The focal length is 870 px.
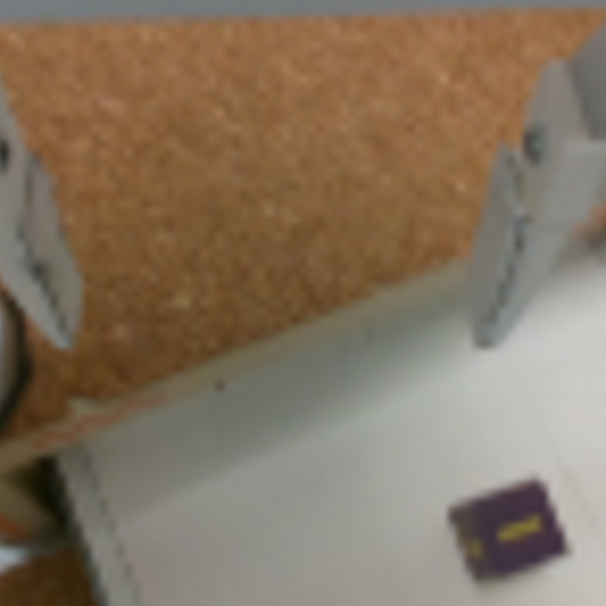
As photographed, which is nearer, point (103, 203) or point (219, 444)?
point (103, 203)

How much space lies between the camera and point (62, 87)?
335 mm

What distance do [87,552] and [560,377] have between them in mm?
243

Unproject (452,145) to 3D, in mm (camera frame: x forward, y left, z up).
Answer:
(346, -59, 63)

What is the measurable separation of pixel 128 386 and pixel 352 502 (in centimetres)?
15.0

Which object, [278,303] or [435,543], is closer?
[278,303]

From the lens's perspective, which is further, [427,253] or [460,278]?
[460,278]

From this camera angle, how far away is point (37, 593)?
483 millimetres

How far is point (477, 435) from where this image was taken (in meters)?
0.427

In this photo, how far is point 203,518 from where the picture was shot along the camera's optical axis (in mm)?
399

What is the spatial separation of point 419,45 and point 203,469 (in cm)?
21.1

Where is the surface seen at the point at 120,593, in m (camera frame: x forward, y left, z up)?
(0.387, 0.080, -0.128)

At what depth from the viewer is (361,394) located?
42.6 centimetres

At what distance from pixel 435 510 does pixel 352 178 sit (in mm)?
170

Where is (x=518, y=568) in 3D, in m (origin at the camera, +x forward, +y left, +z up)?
(0.375, -0.092, -0.113)

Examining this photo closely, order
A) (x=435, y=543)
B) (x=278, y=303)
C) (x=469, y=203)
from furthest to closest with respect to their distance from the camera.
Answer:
(x=435, y=543), (x=469, y=203), (x=278, y=303)

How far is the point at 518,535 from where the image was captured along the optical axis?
0.377 m

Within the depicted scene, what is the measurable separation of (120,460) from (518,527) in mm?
179

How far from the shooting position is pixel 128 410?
0.322 metres

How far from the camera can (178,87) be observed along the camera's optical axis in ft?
1.117

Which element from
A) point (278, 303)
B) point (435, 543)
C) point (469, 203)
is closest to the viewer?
point (278, 303)

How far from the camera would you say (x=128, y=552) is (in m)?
0.392

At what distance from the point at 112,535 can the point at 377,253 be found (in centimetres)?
17.9
